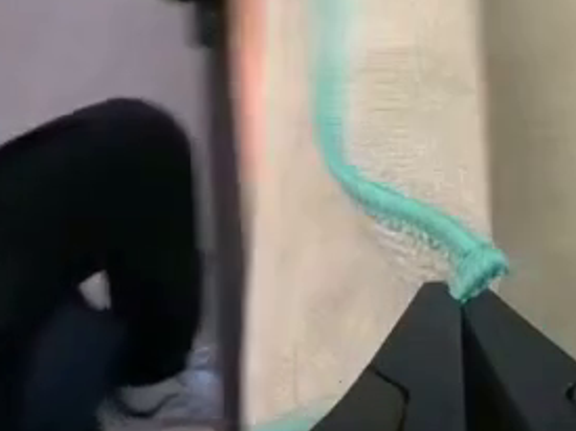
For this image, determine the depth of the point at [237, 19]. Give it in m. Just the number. 0.301
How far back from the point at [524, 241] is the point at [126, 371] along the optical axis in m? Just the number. 0.679
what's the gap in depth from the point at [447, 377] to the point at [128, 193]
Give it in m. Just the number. 0.705
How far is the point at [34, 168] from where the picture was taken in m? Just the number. 0.751
